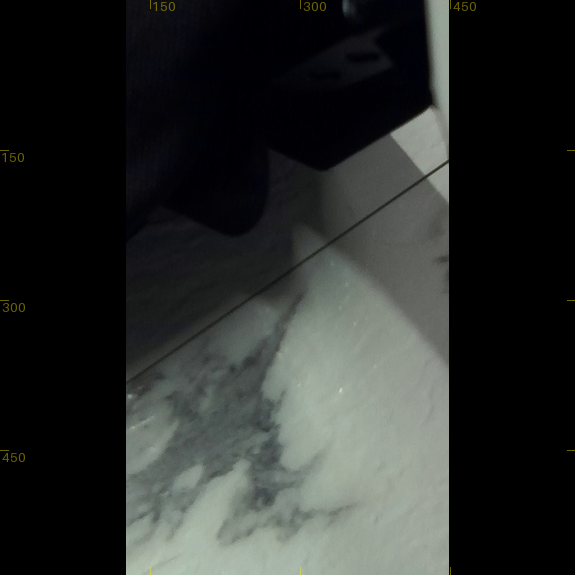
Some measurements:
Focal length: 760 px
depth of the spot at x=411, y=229 Its depth is about 21.8 centimeters.
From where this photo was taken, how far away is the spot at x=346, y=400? It's 18.7 centimeters away.
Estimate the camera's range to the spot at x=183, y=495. Around 16.1 centimeters.
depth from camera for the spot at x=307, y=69 I'd say 14.1 centimeters.
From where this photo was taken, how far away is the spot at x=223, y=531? About 16.1 centimeters from the camera.
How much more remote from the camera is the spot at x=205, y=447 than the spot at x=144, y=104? It's 3.7 centimeters deeper.
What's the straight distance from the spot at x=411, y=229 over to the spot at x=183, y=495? Looks like 10.1 centimeters.
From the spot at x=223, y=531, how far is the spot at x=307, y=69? Best guess: 9.6 centimeters.
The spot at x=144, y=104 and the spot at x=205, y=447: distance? Somewhere around 7.7 centimeters.
